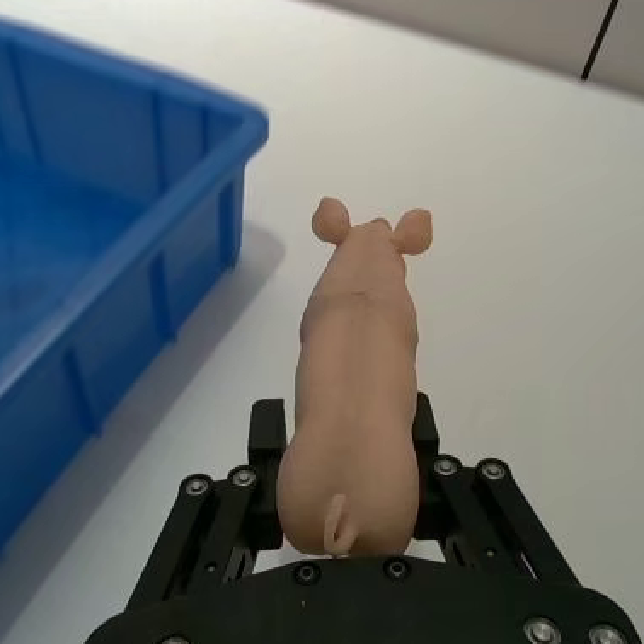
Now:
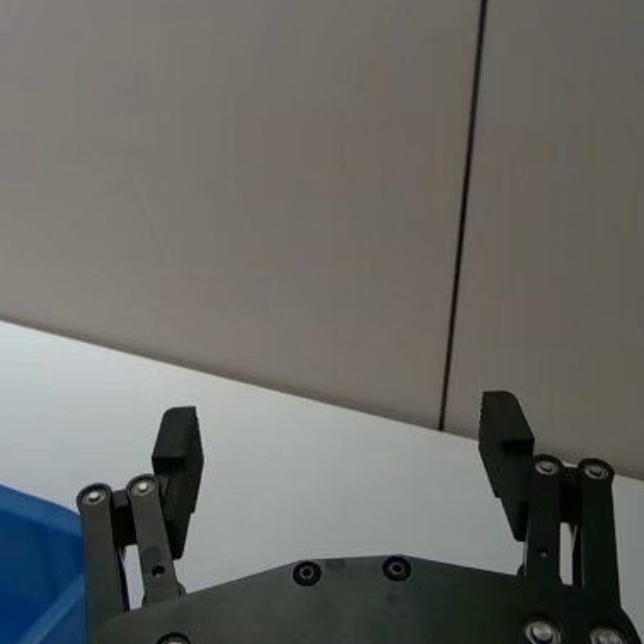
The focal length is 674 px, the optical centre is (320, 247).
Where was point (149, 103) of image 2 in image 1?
out of view
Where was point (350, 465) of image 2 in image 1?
[483, 106]
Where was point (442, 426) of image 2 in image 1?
[585, 76]
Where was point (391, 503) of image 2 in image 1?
[537, 147]
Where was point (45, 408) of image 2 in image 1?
[105, 17]
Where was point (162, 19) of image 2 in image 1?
out of view
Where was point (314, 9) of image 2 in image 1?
out of view
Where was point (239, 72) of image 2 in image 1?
out of view
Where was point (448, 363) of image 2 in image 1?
out of view
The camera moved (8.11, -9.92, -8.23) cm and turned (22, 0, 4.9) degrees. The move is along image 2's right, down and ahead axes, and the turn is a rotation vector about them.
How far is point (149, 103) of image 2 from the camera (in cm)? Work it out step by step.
In image 1: out of view, so can't triangulate
Depth ≈ 57.0 cm
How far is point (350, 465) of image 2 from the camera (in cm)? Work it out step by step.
In image 1: (483, 106)
Lens distortion: small
Without the rotation = (483, 106) rotated by (-22, 0, -4.9) degrees = (480, 354)
Shift in x = 480 − 350 = 130 px
Pixels from centre = 480 − 320 = 160 px
Depth = (focal length × move right − pixels from centre × move ahead) ÷ shift = (674 × 8.11 − 160 × (-8.23)) ÷ 130 = (5466.14 − (-1316.8)) ÷ 130 = 6782.94 ÷ 130 = 52.2 cm
